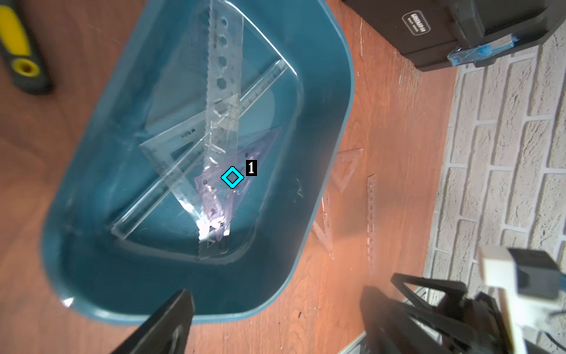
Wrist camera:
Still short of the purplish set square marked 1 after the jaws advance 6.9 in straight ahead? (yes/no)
no

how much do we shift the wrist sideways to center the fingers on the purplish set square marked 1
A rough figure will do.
left by 2 in

